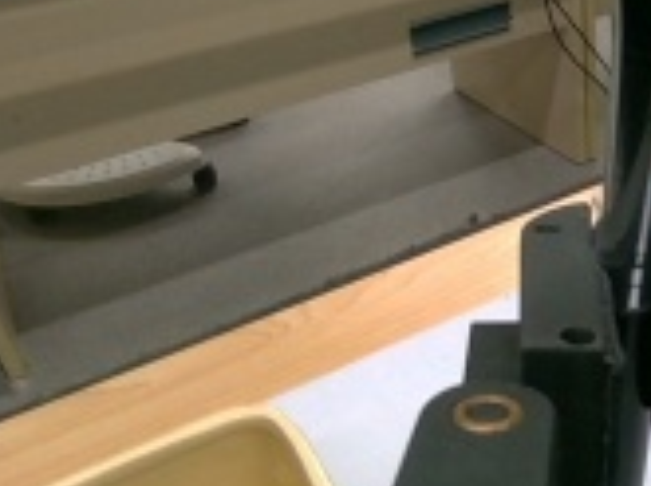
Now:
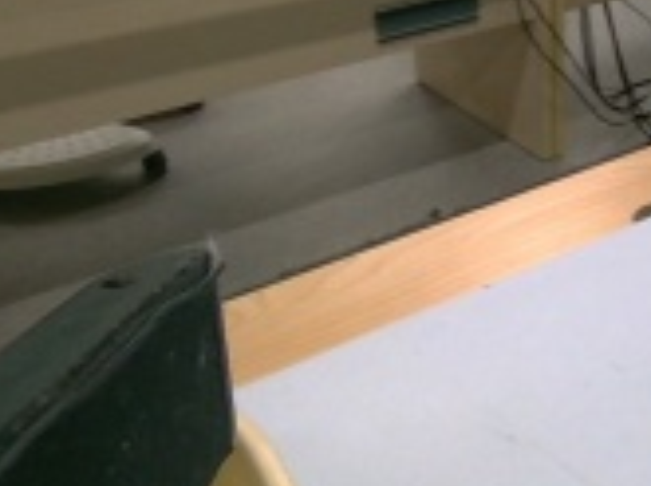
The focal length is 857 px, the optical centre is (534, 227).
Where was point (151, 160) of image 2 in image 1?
[201, 174]
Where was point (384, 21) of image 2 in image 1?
[420, 34]
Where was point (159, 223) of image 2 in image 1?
[210, 234]
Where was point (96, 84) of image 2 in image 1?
[149, 105]
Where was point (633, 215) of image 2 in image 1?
hidden
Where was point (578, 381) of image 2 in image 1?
hidden
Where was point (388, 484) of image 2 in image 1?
hidden
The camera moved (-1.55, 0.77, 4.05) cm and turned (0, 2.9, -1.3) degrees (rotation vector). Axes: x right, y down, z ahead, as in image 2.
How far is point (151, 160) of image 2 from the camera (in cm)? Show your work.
In image 1: (201, 174)
Lens distortion: small
Without the rotation = (201, 174) rotated by (0, -2.9, 1.3) degrees = (151, 165)
Disparity in y = 165 − 160 = 5 px, too small to triangulate
Depth by eye ≈ 181.8 cm
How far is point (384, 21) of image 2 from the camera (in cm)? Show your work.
In image 1: (420, 34)
Lens distortion: small
Without the rotation = (420, 34) rotated by (0, -2.9, 1.3) degrees = (380, 29)
Disparity in y = 29 − 21 = 8 px, too small to triangulate
Depth by eye ≈ 152.9 cm
